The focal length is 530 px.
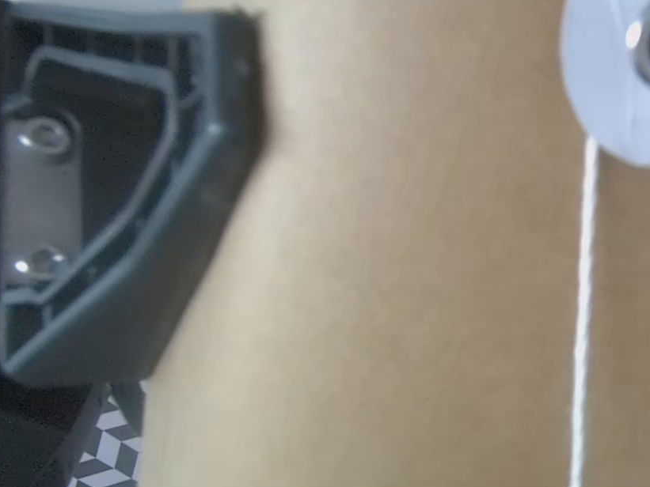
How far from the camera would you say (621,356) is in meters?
0.068

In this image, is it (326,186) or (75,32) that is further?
(75,32)

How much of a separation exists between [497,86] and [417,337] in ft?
0.116

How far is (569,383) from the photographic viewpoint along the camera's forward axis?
0.237 ft

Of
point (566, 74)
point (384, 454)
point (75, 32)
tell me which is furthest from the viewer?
point (75, 32)

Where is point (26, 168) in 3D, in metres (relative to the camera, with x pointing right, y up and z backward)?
(-0.048, 0.011, -0.117)

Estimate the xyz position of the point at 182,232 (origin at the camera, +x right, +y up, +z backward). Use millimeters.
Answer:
(-19, 1, -92)

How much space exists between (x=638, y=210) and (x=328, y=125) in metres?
0.044

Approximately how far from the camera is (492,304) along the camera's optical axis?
74mm

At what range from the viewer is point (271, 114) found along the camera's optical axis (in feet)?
0.269

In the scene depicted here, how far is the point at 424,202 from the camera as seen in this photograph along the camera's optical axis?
7.4 cm

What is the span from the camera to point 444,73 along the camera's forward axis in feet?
0.229

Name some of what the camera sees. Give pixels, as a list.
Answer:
- string [583, 337]

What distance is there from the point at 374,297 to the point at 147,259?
3.7 cm

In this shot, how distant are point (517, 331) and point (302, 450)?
0.039 metres

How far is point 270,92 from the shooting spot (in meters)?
0.081

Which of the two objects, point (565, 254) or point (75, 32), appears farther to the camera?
point (75, 32)

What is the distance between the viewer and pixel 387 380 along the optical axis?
82 millimetres
